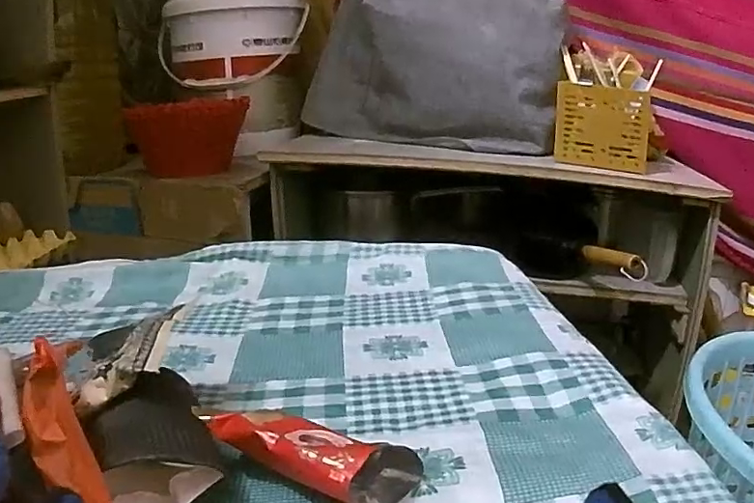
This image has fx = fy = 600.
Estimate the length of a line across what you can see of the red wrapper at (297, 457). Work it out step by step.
Physical size ≈ 10.6 cm
Edge pixels: (210, 433), (414, 490)
Size in the image = √((414 − 210)² + (490 − 433)²) = 212 px
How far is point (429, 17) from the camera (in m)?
0.898
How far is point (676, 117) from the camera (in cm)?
104.4
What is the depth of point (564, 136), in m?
0.859
